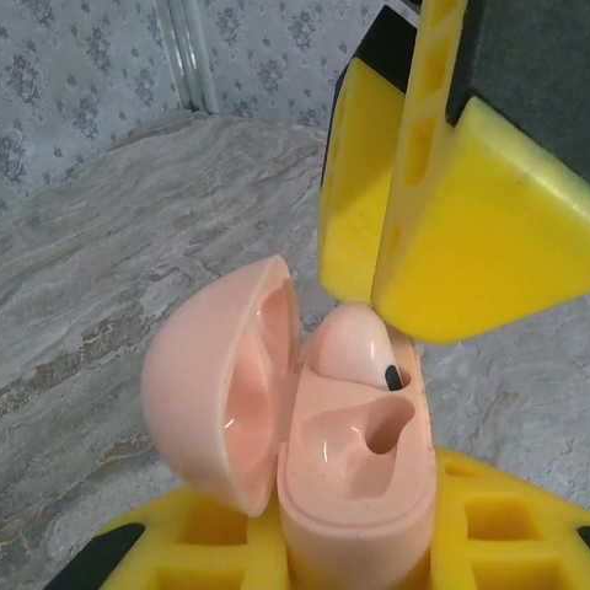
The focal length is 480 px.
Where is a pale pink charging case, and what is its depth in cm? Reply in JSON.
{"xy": [241, 412], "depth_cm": 6.2}
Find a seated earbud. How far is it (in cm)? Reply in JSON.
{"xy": [353, 350], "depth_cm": 7.5}
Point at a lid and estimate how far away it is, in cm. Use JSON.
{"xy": [221, 357], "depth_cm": 5.6}
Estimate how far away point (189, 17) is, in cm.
68.3
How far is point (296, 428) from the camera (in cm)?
6.6
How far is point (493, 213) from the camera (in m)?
0.06
